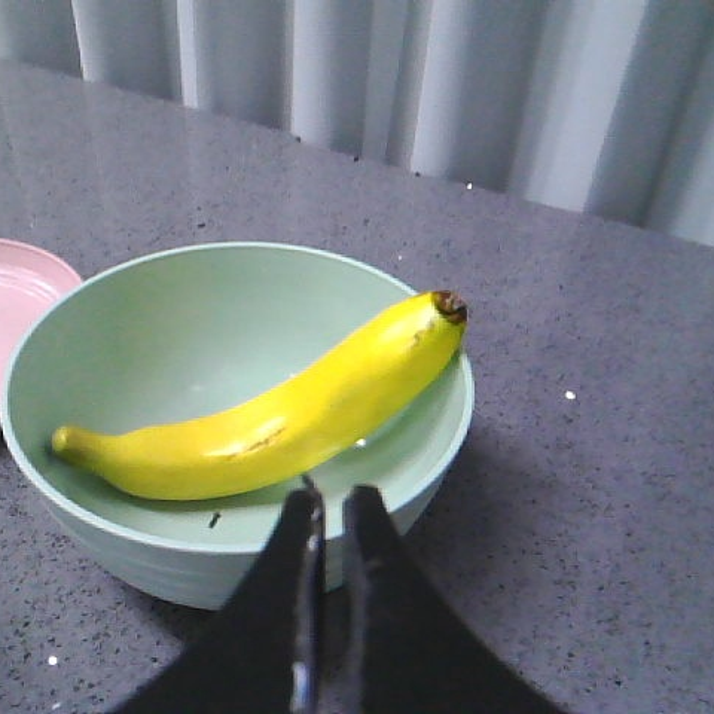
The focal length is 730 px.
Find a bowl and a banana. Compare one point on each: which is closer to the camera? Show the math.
Bowl: pixel (177, 333), depth ≈ 38.9 cm
Banana: pixel (247, 446), depth ≈ 33.4 cm
Depths: 33.4 < 38.9
Answer: banana
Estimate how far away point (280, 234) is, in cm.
58.8
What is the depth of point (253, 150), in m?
0.711
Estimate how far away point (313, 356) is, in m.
0.391
